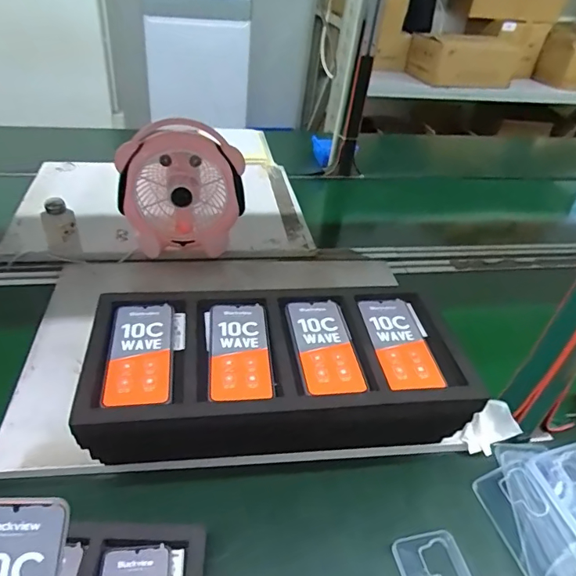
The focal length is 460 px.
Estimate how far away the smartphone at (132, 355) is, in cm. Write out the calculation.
Opposite edges: (138, 305), (136, 405)
True span parallel to the image plane ≈ 12.7 cm
Apparent span = √((138 − 136)² + (405 − 305)²) = 100 px
Distance from the camera = focal length × true span / apparent span = 460 × 12.7 / 100 = 58.4 cm
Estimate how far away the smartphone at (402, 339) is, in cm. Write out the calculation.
Opposite edges: (381, 300), (420, 389)
True span parallel to the image plane ≈ 13.4 cm
Apparent span = √((420 − 381)² + (389 − 300)²) = 97 px
Distance from the camera = focal length × true span / apparent span = 460 × 13.4 / 97 = 63.5 cm
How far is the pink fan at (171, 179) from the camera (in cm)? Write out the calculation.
Opposite edges: (178, 118), (178, 249)
True span parallel to the image plane ≈ 26.6 cm
Apparent span = 249 − 118 = 131 px
Distance from the camera = focal length × true span / apparent span = 460 × 26.6 / 131 = 93.4 cm
